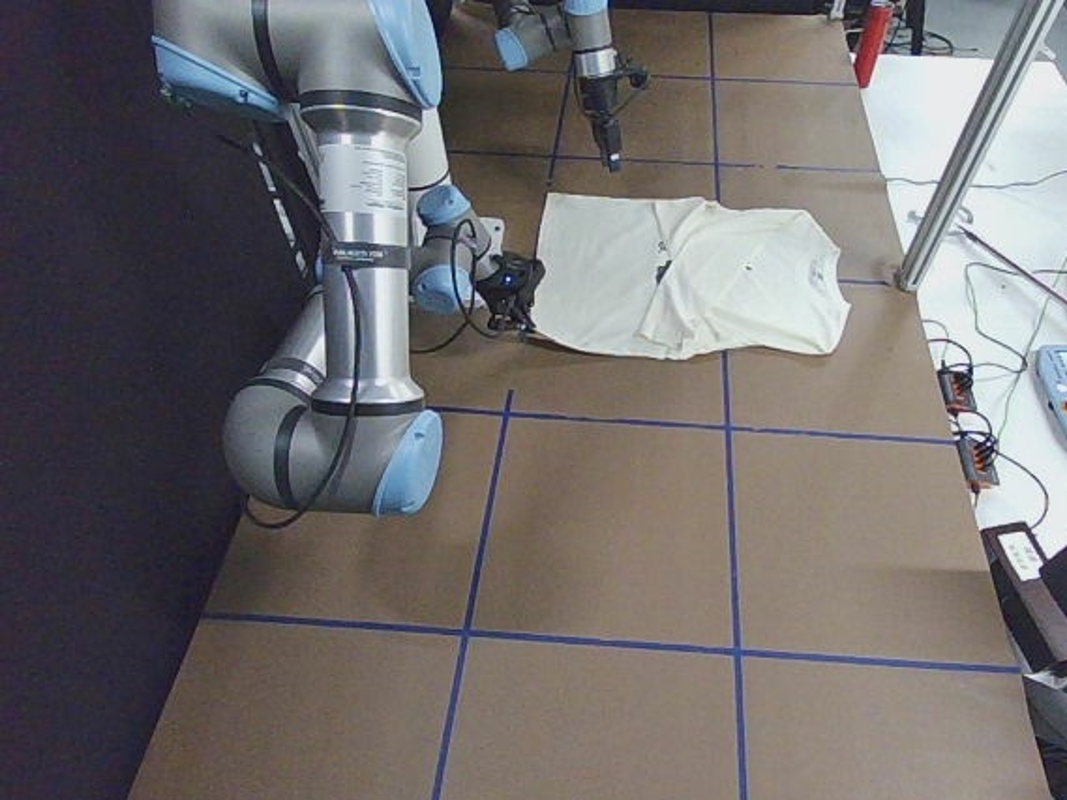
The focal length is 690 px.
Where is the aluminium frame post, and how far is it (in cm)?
(972, 154), 117.2 cm
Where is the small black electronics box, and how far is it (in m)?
(955, 385), 1.377 m
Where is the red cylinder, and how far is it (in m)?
(878, 27), 1.960 m
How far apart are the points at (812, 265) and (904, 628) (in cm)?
78.8
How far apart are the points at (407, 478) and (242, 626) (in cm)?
51.6
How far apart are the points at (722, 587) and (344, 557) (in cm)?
59.2
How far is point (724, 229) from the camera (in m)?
1.54
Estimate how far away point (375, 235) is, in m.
0.68
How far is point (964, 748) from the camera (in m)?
0.93
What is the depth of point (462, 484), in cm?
116.5
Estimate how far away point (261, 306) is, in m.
1.23
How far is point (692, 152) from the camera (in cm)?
171.6
